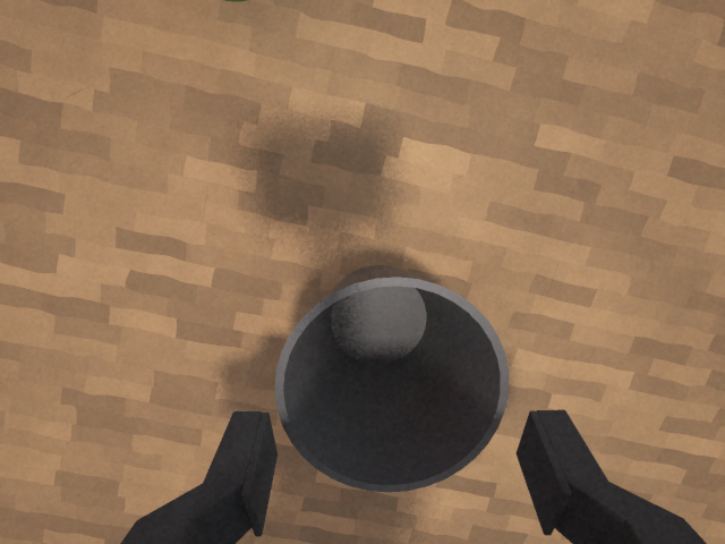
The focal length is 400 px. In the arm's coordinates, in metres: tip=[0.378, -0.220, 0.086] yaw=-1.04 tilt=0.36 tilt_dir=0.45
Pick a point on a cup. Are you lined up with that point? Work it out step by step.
Cup: at (391, 382)
Going straight down, the gripper lands at: (380, 337)
Error right in the image ≈ 0.004 m
Error up in the image ≈ -0.016 m
Image right, in the arm's axes = (cos(yaw), sin(yaw)) = (cos(-1.04), sin(-1.04)) = (0.506, -0.862)
Image up, in the arm's axes = (-sin(yaw), cos(yaw)) = (0.862, 0.506)
Move = error right × image right + error up × image up = 0.004 × (0.506, -0.862) + (-0.016) × (0.862, 0.506) = (-0.012, -0.012) m
New position = tip + move = (0.378, -0.220) + (-0.012, -0.012) = (0.366, -0.232) m
Length of the move = √((-0.012)² + (-0.012)²) = 0.017 m
Lined up (within 0.02 m)? 0.017 < 0.02, so yes
